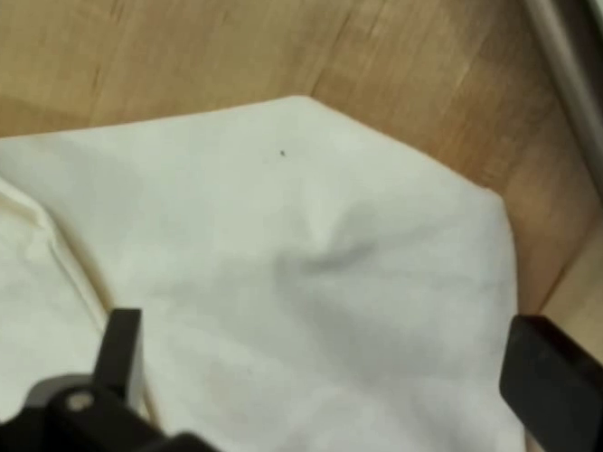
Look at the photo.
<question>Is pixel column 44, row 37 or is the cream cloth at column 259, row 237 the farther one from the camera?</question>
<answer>pixel column 44, row 37</answer>
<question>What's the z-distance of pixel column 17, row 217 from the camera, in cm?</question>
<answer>approx. 20.8 centimeters</answer>
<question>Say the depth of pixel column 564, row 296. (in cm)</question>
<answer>approx. 21.5 centimeters</answer>
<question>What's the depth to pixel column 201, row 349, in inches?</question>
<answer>approx. 8.3 inches</answer>
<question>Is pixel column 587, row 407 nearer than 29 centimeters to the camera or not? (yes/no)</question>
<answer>yes</answer>
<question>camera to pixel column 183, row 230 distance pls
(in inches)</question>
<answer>approx. 8.2 inches</answer>
